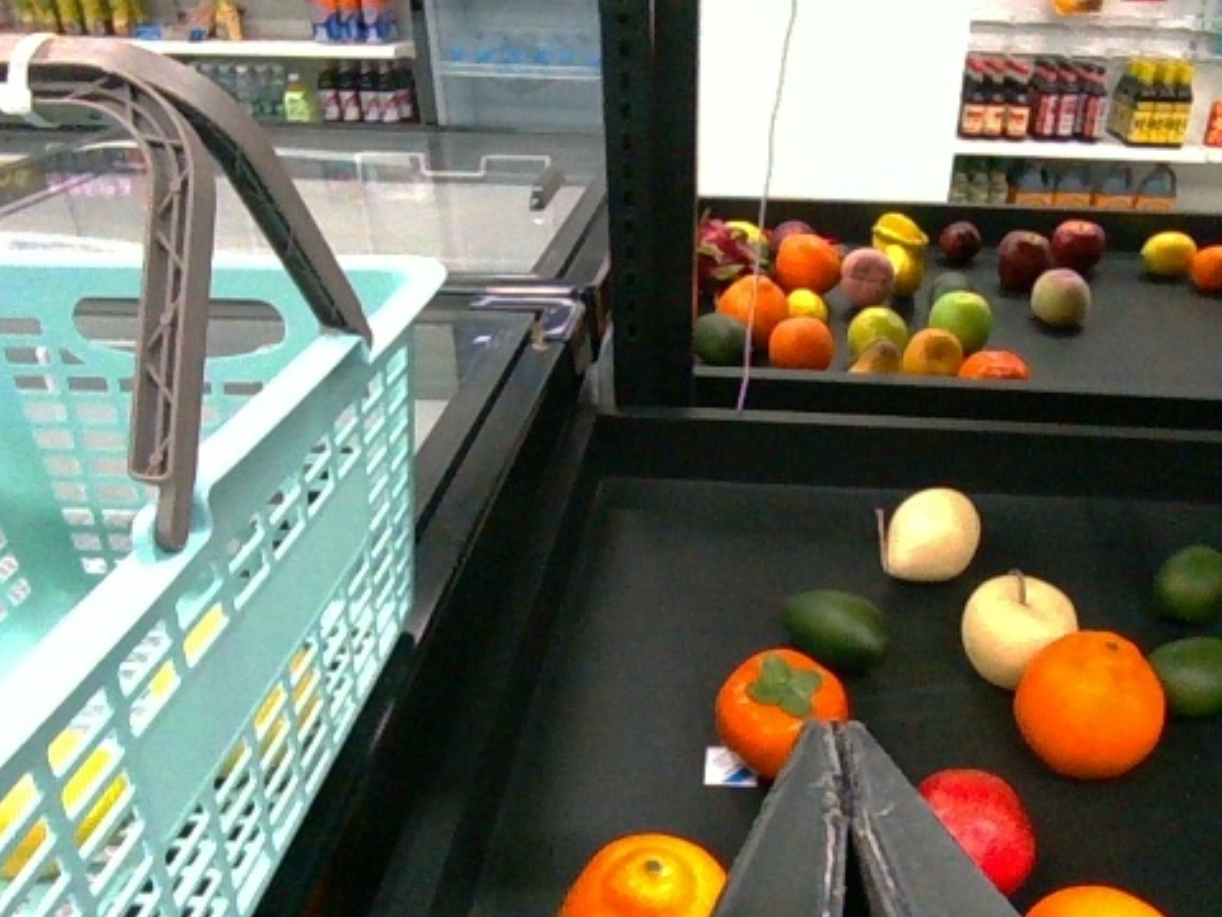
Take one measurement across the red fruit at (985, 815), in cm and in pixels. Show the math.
Physical size ≈ 7.1 cm
Edges: (951, 771), (1030, 874)
Size in the image = sqrt((1030 - 951)^2 + (874 - 771)^2) = 130 px
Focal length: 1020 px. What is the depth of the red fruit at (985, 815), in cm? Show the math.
Depth = focal length * physical size / size in the image = 1020 * 7.1 / 130 = 55.7 cm
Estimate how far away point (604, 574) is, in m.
0.88
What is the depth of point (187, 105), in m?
0.28
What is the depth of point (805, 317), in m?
1.34
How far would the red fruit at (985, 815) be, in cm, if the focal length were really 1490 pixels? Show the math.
Depth = focal length * physical size / size in the image = 1490 * 7.1 / 130 = 81.4 cm
